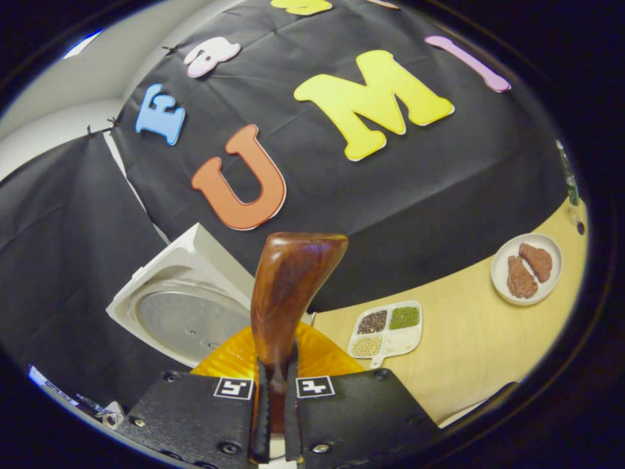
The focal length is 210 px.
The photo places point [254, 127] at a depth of 504mm.
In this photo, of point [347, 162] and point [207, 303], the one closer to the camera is point [207, 303].
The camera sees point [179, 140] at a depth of 521mm.
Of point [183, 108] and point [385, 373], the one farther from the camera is point [183, 108].
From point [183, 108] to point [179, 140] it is 140mm.
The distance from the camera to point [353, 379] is 64mm.
